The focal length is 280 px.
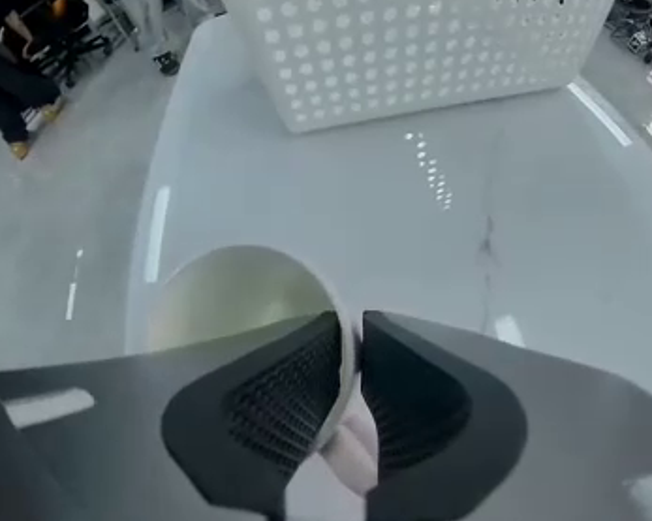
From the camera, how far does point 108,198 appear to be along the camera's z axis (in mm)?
1030

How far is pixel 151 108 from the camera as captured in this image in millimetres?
1165

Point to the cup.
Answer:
[230, 288]

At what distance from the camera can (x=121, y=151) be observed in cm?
110.4

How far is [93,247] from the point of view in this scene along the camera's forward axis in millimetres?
972

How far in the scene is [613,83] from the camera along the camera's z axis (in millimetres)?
646

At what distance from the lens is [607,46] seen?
69.1cm

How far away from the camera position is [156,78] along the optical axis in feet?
4.113

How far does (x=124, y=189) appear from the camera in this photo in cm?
102.5
